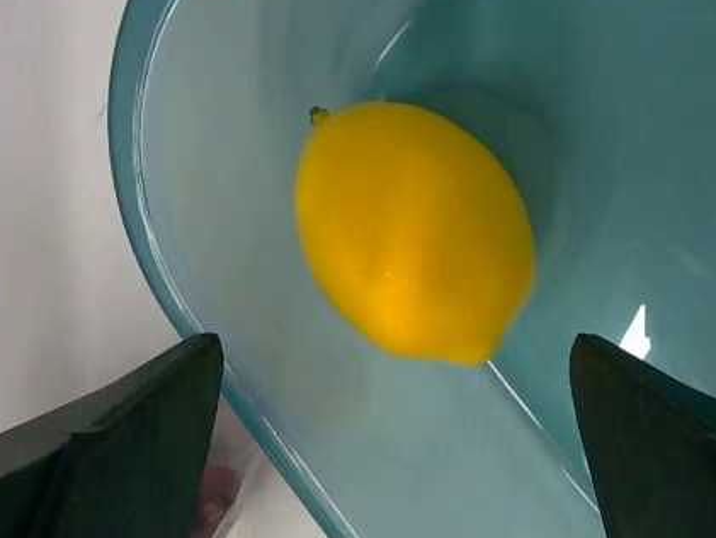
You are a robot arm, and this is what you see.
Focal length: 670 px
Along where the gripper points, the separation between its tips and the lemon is 0.046 metres.
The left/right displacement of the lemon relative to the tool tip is 0.005 metres right.
